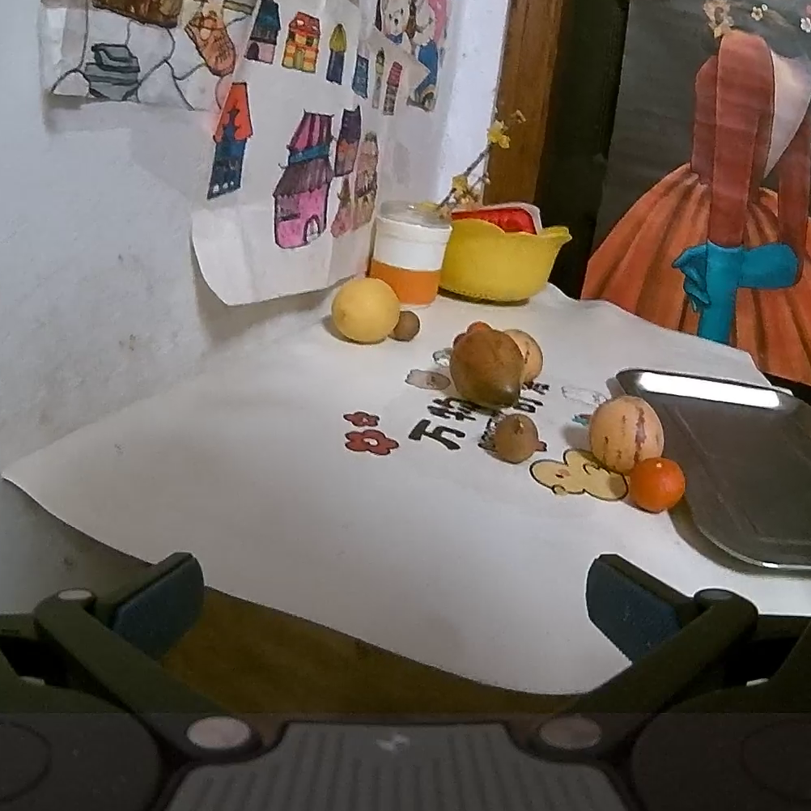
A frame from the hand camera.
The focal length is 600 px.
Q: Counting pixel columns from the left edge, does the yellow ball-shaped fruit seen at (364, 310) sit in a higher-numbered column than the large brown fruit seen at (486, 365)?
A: no
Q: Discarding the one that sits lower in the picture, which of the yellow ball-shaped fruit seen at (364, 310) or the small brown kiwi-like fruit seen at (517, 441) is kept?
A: the yellow ball-shaped fruit
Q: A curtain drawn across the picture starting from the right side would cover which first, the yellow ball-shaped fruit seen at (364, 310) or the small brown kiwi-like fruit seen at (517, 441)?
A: the small brown kiwi-like fruit
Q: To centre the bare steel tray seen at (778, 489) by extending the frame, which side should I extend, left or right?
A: right
